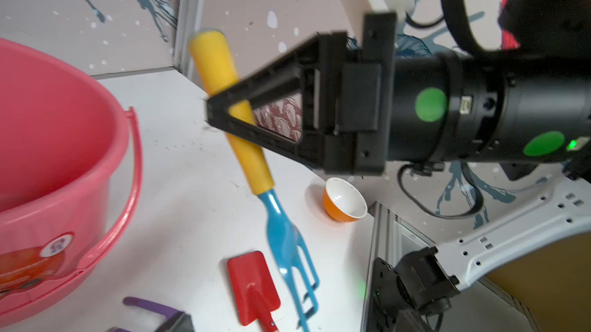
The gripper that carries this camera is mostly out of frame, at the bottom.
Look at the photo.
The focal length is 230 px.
lateral gap from the jaws to the blue fork at <285, 238>: Left: 0.3in
the pink bucket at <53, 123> side relative to gripper (left/right): Left
the pink bucket forward separation from the gripper tips along the gripper's pointing direction: 7.3in
the blue fork at <285, 238> forward offset from the gripper tips along the gripper's pointing direction: 2.7in
